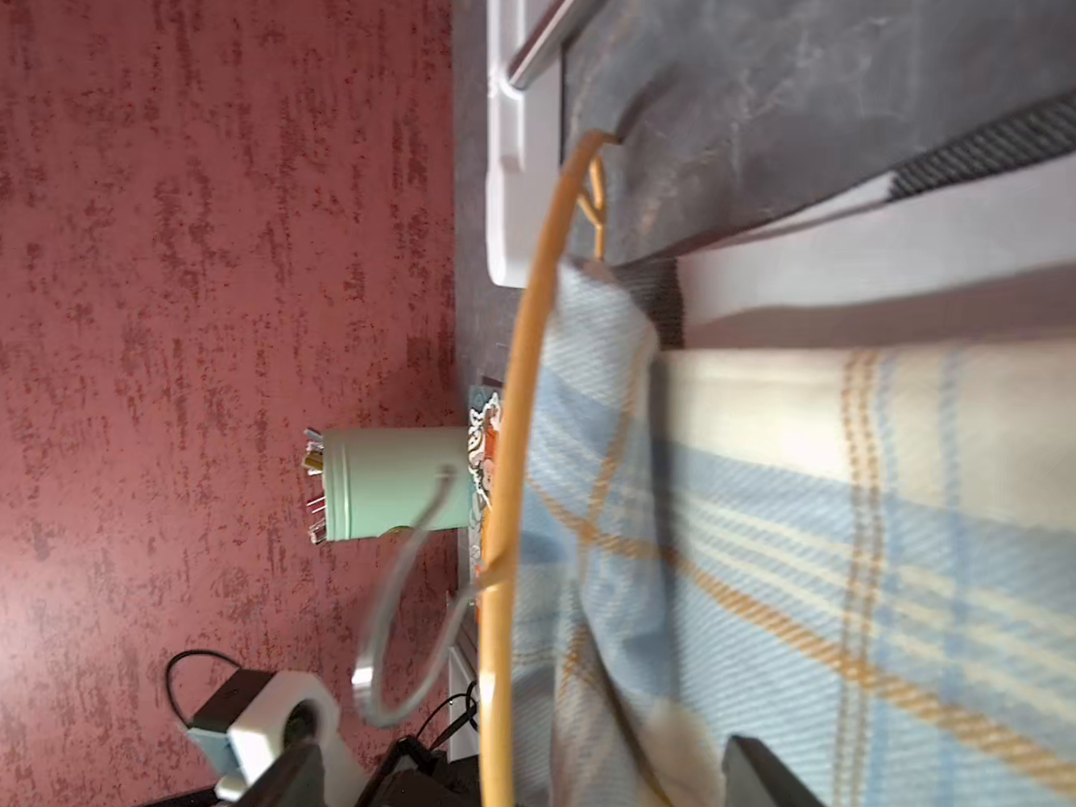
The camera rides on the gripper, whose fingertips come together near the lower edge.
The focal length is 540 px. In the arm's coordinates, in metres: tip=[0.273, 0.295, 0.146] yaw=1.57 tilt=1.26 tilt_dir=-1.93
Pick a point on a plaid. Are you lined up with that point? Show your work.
Plaid: pixel (946, 566)
Going straight down, the gripper lands at: (931, 680)
Error right in the picture: about 0.002 m
Error up in the picture: about 0.026 m
Picture right, in the arm's axes = (cos(yaw), sin(yaw)) = (cos(1.57), sin(1.57)) = (0.001, 1.000)
Picture up, in the arm's axes = (-sin(yaw), cos(yaw)) = (-1.000, 0.001)
Move = error right * picture right + error up * picture up = 0.002 * (0.001, 1.000) + 0.026 * (-1.000, 0.001) = (-0.026, 0.002) m
Goal = tip + move = (0.273, 0.295) + (-0.026, 0.002) = (0.247, 0.297) m
Distance to move = sqrt((-0.026)^2 + 0.002^2) = 0.026 m
Lined up (within 0.02 m)? 0.026 >= 0.02, so no
